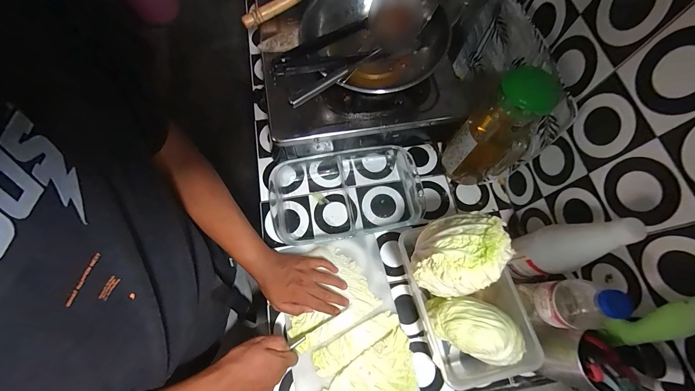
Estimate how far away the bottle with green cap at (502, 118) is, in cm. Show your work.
Endpoints: (548, 72), (457, 183)
Actual size ≈ 25.1 cm
Size in the image = √((548 − 457)² + (183 − 72)²) = 144 px
Focal length ≈ 290 px
Depth = focal length × actual size ÷ size in the image = 290 × 25.1 ÷ 144 = 50.5 cm
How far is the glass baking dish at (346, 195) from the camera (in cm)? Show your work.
Endpoints: (269, 206), (420, 181)
Actual size ≈ 30.7 cm
Size in the image = √((420 − 269)² + (206 − 181)²) = 153 px
Depth = focal length × actual size ÷ size in the image = 290 × 30.7 ÷ 153 = 58.2 cm
